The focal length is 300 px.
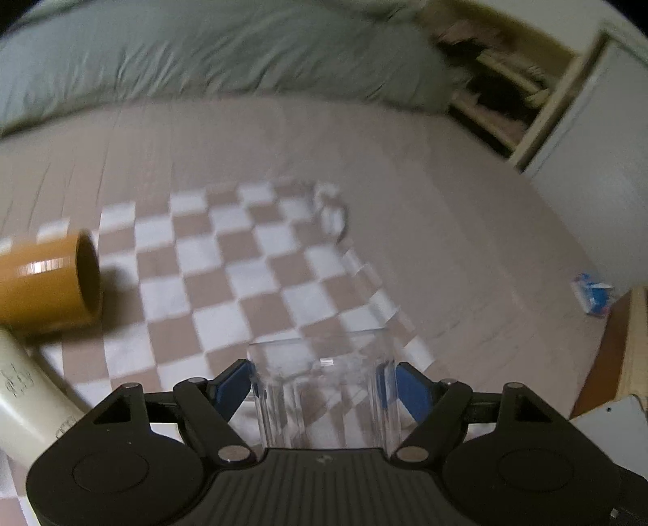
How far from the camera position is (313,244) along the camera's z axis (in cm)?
30.9

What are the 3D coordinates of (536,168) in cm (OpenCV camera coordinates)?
(82.9, -49.8, 89.7)

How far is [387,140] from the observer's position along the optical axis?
28.57 inches

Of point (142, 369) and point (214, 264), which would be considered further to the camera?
point (214, 264)

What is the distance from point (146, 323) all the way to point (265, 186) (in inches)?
8.39

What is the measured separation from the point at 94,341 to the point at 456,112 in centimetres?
149.3

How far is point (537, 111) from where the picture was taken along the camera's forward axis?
81.9 centimetres

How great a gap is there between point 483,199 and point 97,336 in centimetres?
83.1

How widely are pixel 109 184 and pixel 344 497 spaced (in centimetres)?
53.0

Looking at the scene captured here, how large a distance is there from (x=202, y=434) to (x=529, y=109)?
1478mm

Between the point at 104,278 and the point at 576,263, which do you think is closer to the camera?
the point at 104,278

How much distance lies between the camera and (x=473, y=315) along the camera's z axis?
438 millimetres

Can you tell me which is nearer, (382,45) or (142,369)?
(142,369)

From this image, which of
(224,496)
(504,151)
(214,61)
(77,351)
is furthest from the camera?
(504,151)

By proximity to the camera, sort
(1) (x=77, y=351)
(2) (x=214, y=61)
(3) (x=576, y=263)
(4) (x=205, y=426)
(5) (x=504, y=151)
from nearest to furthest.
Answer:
1. (4) (x=205, y=426)
2. (1) (x=77, y=351)
3. (2) (x=214, y=61)
4. (3) (x=576, y=263)
5. (5) (x=504, y=151)

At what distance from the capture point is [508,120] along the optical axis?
955 mm

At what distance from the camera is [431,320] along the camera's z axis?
1.344 ft

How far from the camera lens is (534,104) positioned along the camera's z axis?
76.0 cm

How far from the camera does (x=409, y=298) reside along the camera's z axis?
0.420 m

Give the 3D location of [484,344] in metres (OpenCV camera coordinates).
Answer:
(0.242, 0.075, 0.408)

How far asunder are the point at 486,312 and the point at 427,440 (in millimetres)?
454

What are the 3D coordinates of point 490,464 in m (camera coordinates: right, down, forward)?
(0.037, 0.038, 0.052)

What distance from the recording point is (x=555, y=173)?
0.839m
